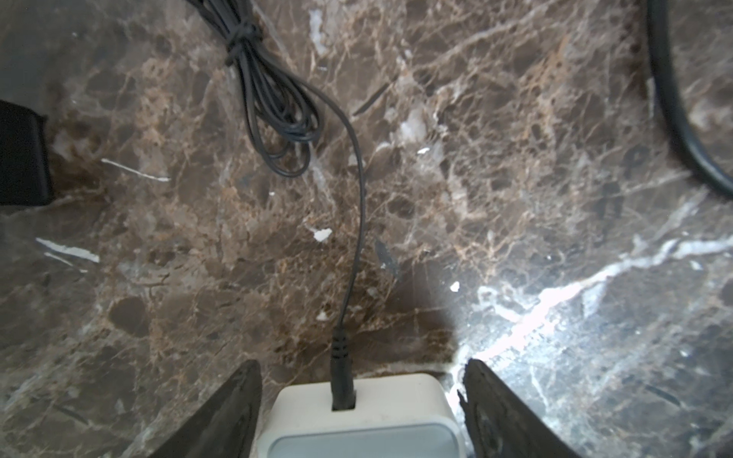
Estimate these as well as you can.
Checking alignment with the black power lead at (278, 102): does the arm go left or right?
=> Left.
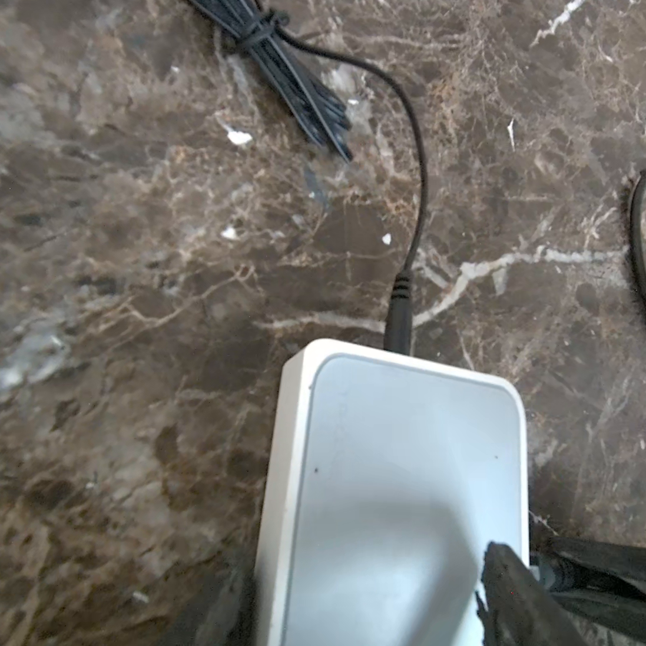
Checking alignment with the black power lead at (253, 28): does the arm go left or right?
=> Left.
